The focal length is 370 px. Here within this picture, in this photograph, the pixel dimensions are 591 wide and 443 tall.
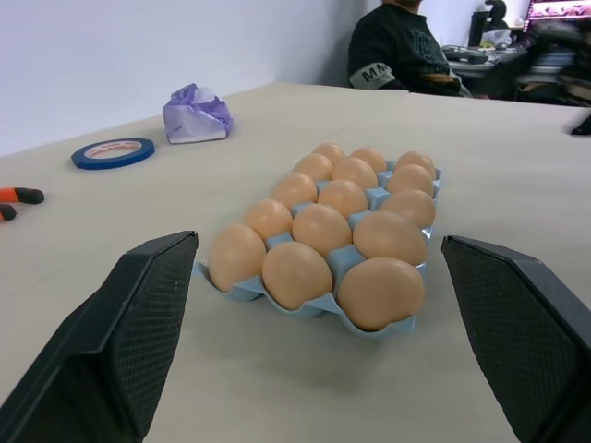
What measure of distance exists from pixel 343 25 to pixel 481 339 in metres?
1.210

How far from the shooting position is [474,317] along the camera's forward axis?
0.087 m

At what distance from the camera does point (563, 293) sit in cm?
6.6

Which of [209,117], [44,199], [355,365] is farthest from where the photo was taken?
[209,117]

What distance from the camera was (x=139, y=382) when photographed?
6.6 cm

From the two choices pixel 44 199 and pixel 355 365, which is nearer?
pixel 355 365

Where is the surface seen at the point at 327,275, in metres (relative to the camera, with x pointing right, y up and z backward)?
(0.016, -0.027, -0.187)

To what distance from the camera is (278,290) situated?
181 millimetres

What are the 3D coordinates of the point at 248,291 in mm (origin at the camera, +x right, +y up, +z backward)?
(-24, -36, -190)

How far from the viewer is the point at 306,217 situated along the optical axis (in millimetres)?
216

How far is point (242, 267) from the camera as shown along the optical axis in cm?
19.5

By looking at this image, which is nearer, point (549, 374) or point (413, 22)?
point (549, 374)

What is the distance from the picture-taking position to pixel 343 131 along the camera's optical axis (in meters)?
0.544

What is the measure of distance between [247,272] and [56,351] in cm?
13.9

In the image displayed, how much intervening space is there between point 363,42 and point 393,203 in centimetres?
99.8

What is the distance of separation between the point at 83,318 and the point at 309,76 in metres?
1.069

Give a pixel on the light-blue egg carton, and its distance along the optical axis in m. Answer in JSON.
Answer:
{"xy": [242, 291], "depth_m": 0.195}

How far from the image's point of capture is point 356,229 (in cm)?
21.2
